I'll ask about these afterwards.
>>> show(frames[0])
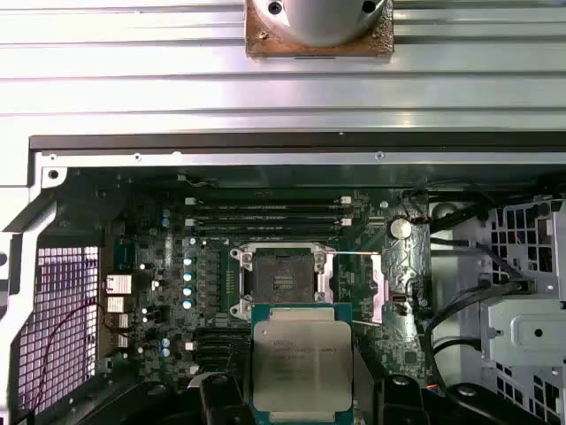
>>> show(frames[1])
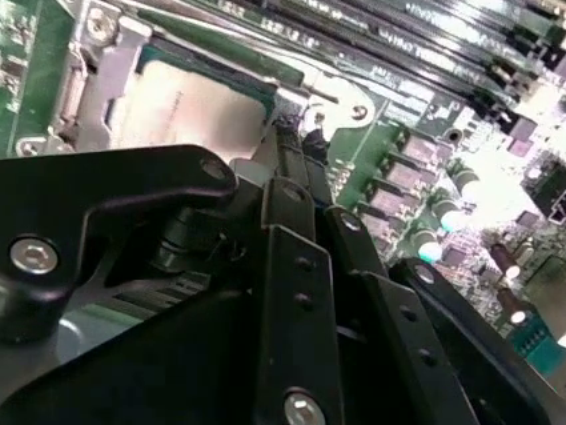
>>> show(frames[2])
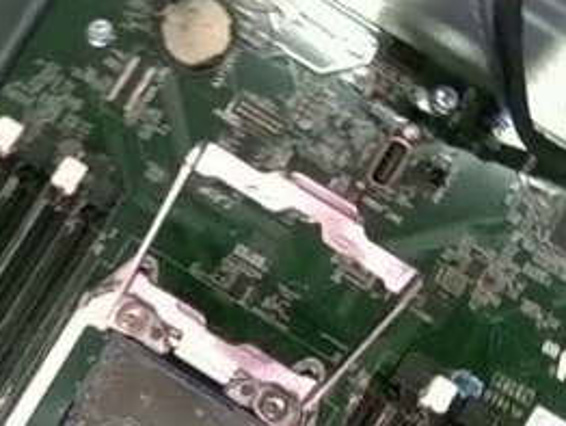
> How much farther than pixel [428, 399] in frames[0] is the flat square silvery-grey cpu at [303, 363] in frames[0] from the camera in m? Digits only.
0.04
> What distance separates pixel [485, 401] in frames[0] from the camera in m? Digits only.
0.10
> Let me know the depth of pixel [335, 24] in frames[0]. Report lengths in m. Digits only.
0.34
